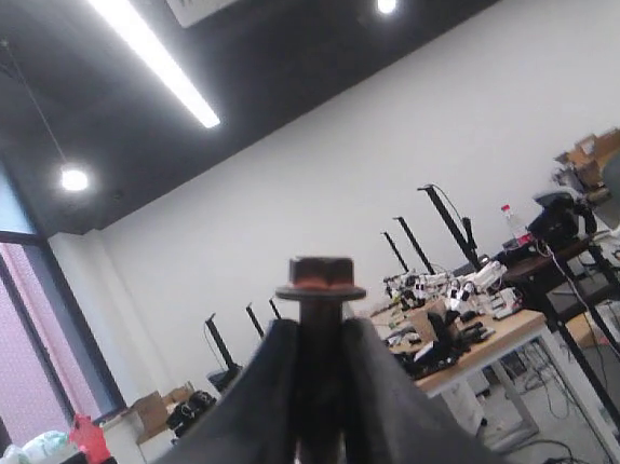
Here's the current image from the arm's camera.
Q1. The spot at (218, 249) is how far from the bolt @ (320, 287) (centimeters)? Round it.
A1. 504 centimeters

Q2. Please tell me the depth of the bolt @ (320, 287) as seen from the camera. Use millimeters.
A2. 109 millimeters

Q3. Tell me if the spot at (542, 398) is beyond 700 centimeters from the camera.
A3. no

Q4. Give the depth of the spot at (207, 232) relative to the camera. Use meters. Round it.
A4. 5.12 meters

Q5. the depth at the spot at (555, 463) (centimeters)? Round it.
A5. 196 centimeters

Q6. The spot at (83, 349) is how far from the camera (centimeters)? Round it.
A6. 465 centimeters

